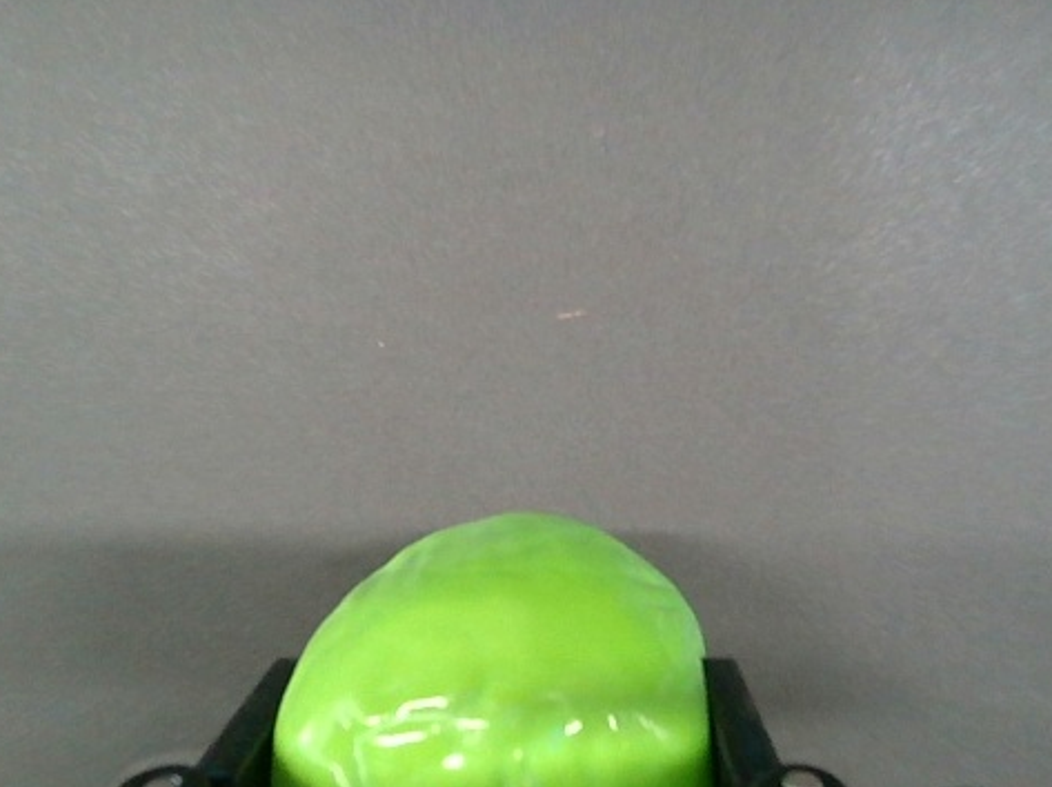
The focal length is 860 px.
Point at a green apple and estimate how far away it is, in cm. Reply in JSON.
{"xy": [497, 750], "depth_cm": 12.0}
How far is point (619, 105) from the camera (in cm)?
19.6
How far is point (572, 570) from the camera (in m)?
0.145
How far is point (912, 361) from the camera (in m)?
0.194
